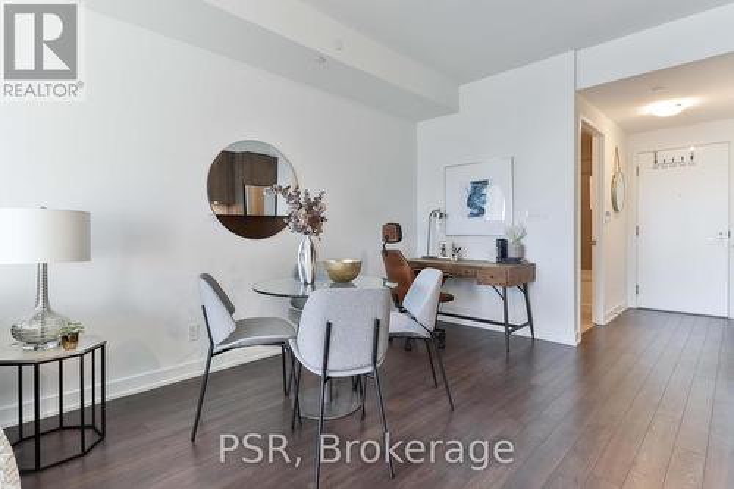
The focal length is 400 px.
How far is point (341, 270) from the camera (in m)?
2.63
